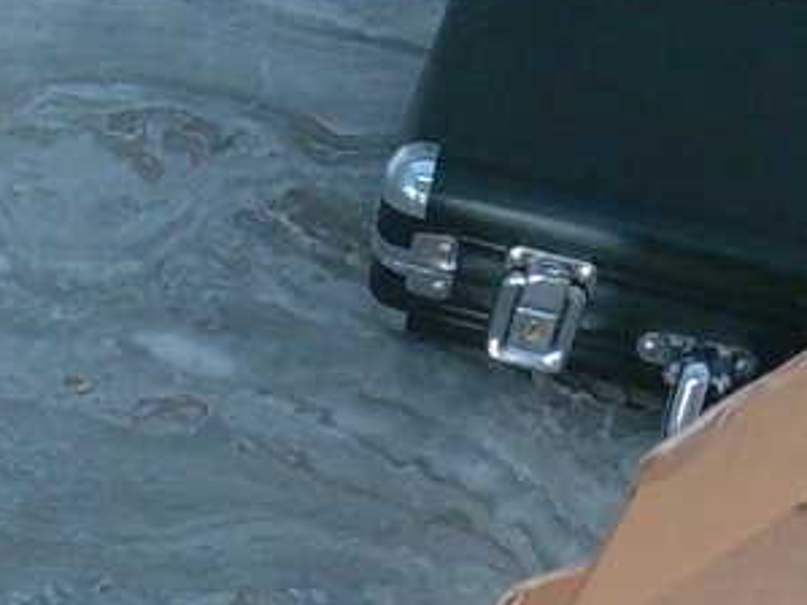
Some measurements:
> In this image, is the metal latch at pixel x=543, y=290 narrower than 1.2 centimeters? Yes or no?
no
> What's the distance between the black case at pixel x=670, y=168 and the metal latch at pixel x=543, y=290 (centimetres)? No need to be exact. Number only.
6
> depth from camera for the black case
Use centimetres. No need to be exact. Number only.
32
